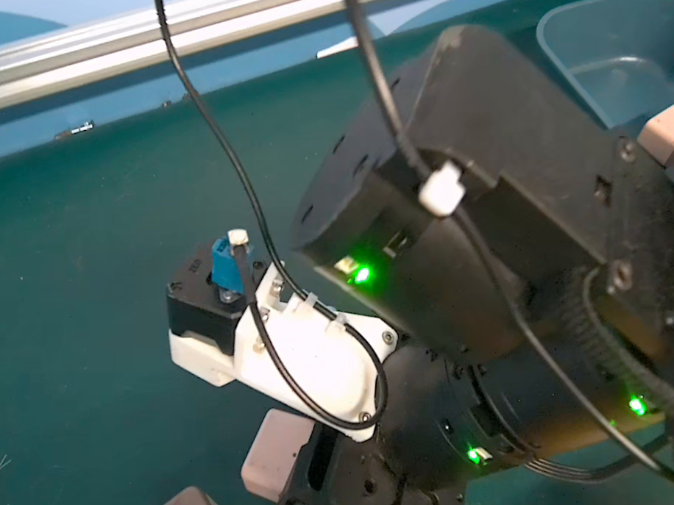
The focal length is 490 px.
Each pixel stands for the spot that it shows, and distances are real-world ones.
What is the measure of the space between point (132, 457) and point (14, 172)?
10.43 inches

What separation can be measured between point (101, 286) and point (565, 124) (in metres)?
0.347

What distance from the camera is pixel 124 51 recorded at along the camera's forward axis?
0.418 metres

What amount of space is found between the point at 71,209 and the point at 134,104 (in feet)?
0.394

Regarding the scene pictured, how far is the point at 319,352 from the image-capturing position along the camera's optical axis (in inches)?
7.67

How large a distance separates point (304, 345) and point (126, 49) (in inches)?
13.25

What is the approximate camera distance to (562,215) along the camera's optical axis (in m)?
0.098

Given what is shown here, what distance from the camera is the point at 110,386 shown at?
0.331 meters

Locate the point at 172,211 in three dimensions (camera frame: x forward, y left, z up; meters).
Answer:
(0.401, 0.130, 0.030)

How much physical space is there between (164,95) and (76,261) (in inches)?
7.01

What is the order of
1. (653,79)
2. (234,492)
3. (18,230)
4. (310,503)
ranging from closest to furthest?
1. (310,503)
2. (234,492)
3. (18,230)
4. (653,79)

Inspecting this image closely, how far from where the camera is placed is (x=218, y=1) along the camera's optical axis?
1.389ft

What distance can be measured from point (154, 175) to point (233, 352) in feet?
0.904

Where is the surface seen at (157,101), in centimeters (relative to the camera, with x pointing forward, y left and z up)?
(48.0, 16.9, 13.4)

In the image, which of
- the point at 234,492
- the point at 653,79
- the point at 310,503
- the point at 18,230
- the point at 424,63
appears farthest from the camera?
the point at 653,79

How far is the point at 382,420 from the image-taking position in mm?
191

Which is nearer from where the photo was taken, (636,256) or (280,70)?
(636,256)

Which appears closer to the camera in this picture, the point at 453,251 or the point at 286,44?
the point at 453,251

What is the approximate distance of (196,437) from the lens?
311 millimetres

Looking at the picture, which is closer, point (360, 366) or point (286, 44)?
point (360, 366)

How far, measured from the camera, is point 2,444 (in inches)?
12.52

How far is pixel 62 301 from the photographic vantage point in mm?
366

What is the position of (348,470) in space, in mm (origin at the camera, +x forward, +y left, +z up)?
(185, -5, -76)
